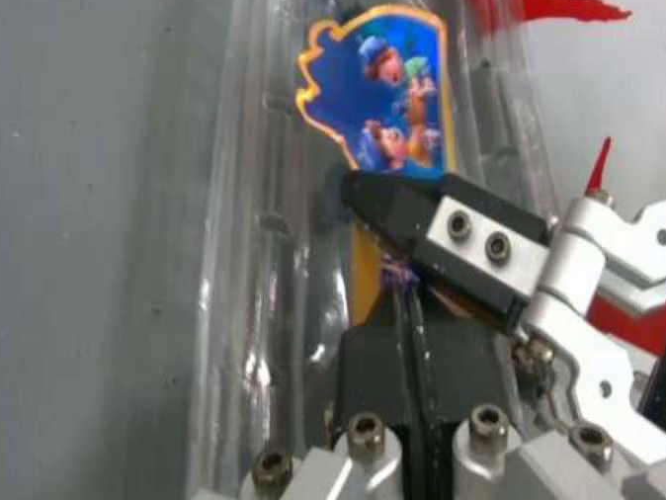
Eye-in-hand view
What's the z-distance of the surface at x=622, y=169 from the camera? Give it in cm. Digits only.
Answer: 24.3
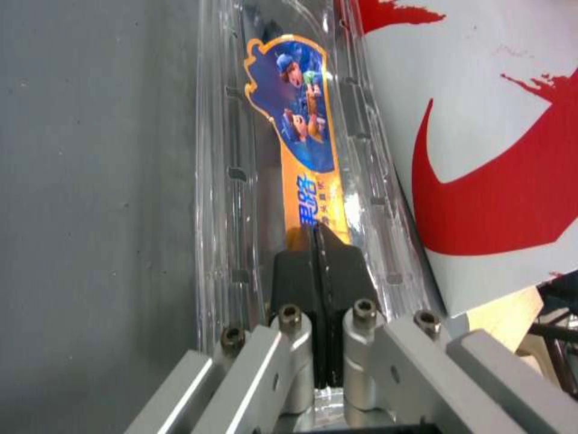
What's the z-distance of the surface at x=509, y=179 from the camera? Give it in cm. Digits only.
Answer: 20.3
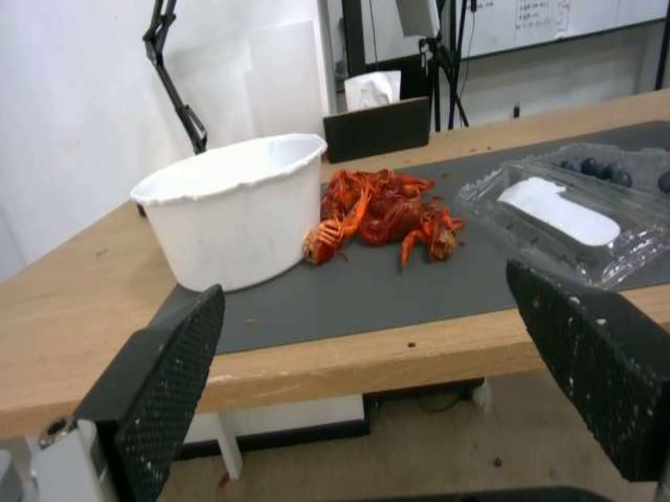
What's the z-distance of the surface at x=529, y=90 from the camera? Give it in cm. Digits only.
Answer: 265.1
